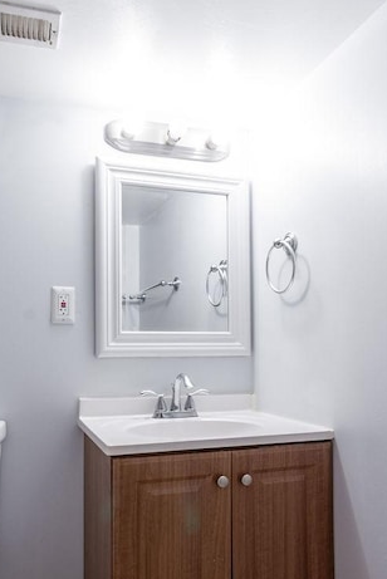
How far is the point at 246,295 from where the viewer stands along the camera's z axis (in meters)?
1.89

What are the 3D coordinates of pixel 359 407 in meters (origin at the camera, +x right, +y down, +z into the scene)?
(0.43, 0.31, 1.29)

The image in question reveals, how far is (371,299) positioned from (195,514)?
27.6 inches

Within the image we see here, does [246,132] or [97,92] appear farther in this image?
[246,132]

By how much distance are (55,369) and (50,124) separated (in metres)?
0.84

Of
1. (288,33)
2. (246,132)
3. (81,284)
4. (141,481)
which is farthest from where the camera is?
(246,132)

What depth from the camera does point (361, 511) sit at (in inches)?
49.1

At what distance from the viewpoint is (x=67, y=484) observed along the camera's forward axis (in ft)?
5.15

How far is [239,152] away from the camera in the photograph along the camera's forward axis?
1.95 m

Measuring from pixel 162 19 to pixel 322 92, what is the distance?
53 centimetres

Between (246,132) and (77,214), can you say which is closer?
(77,214)

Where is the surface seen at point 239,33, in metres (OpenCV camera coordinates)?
(0.12, -0.70, 1.40)

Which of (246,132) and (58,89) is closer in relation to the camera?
(58,89)

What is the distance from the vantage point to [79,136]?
1.71m

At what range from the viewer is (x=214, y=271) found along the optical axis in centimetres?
185

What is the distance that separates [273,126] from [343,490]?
1255mm

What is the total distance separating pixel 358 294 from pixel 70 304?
91 cm

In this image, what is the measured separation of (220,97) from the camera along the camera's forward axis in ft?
5.70

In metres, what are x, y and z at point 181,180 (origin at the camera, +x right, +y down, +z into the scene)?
(-0.05, -0.39, 1.81)

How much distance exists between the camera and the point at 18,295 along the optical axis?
1578 millimetres

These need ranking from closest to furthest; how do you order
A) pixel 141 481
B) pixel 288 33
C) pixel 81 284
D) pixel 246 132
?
1. pixel 141 481
2. pixel 288 33
3. pixel 81 284
4. pixel 246 132

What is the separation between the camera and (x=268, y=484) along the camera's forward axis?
4.16 feet

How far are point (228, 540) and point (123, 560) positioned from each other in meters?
0.27
